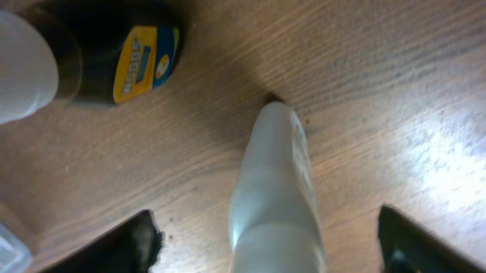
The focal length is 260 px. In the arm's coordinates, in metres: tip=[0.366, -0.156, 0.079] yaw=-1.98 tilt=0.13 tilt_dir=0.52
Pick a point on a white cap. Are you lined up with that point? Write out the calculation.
White cap: at (29, 79)
Going straight down, the gripper lands at: (270, 135)
Gap right in the picture ≈ -0.059 m
Gap up in the picture ≈ 0.053 m
Picture right, in the arm's axes = (cos(yaw), sin(yaw)) = (cos(-1.98), sin(-1.98)) = (-0.398, -0.917)
Picture up, in the arm's axes = (-sin(yaw), cos(yaw)) = (0.917, -0.398)
Move = gap right × picture right + gap up × picture up = -0.059 × (-0.398, -0.917) + 0.053 × (0.917, -0.398) = (0.072, 0.033) m
Goal = tip + move = (0.366, -0.156) + (0.072, 0.033) = (0.438, -0.123) m
Distance to move = √(0.072² + 0.033²) = 0.079 m
Lined up (within 0.02 m)? 0.079 ≥ 0.02, so no
